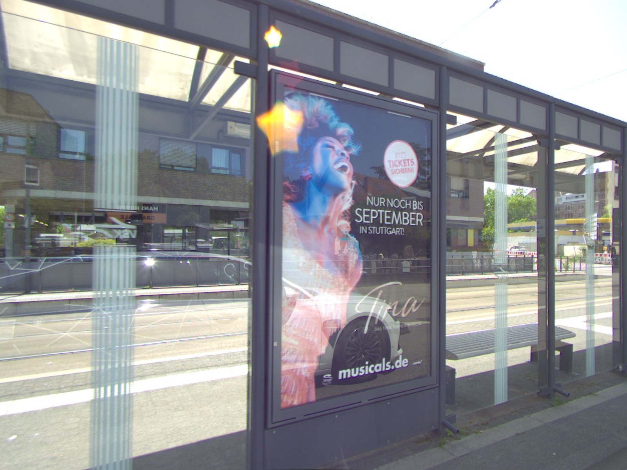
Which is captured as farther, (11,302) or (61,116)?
(11,302)

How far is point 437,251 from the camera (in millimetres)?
2669

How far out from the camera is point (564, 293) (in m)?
12.7

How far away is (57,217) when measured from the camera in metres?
32.3

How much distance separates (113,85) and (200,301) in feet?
30.9

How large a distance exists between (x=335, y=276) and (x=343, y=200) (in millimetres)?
440

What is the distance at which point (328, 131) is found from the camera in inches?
89.3

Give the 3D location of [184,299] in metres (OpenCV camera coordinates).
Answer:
(-3.49, 1.67, 10.45)

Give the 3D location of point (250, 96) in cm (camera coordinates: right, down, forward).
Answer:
(-32, -69, 202)

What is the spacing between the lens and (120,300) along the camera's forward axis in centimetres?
969

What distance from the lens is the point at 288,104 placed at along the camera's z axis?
7.12 feet

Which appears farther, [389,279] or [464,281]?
[464,281]

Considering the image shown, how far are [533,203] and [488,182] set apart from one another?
0.74m

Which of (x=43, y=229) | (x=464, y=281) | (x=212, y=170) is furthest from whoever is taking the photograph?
(x=43, y=229)

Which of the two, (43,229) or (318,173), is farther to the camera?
(43,229)

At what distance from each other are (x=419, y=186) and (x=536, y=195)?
60.6 inches

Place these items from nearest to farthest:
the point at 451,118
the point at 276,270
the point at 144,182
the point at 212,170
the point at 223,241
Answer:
the point at 276,270 → the point at 451,118 → the point at 144,182 → the point at 212,170 → the point at 223,241

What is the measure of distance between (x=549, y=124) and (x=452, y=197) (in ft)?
100

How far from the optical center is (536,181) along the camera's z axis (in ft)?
11.5

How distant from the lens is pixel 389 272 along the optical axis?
2.47 meters

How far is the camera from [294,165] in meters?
2.19

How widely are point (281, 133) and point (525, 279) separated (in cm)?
1876

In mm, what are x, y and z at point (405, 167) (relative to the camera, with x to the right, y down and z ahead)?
(612, -428, 2559)
